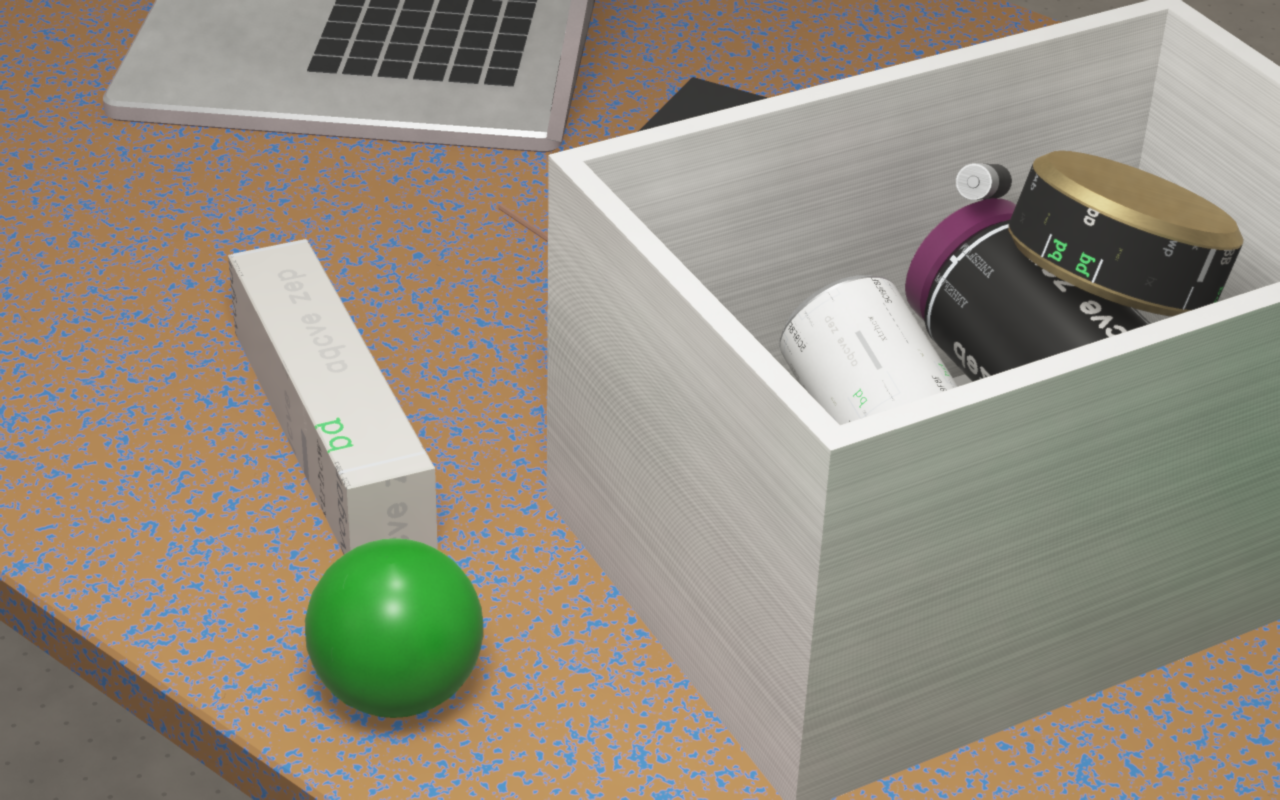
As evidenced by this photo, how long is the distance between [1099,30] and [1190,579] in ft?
0.79

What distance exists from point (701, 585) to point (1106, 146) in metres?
0.30

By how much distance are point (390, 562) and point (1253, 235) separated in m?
0.40

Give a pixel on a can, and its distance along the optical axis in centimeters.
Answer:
(1124,233), 86.3 centimeters

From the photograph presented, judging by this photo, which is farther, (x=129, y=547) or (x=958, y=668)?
(x=129, y=547)

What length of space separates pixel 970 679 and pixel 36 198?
1.829 ft

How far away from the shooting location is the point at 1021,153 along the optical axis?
1006 millimetres

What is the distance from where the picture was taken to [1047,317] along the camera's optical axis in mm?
903

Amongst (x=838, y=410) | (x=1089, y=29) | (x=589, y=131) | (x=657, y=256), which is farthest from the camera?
(x=589, y=131)

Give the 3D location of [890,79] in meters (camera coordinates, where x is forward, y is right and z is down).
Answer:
(0.945, 0.101, -0.129)

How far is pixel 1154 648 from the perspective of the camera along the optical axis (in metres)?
0.91

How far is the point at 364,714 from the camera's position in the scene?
891 millimetres

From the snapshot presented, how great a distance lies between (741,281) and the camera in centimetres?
96.6

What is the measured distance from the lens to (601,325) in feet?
2.92

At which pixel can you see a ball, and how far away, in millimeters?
(394, 628), 848 millimeters

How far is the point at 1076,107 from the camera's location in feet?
3.30

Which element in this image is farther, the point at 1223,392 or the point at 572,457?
the point at 572,457

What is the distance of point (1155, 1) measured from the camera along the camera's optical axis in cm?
100.5

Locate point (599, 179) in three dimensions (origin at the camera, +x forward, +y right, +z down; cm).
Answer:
(87.9, -1.5, -8.2)
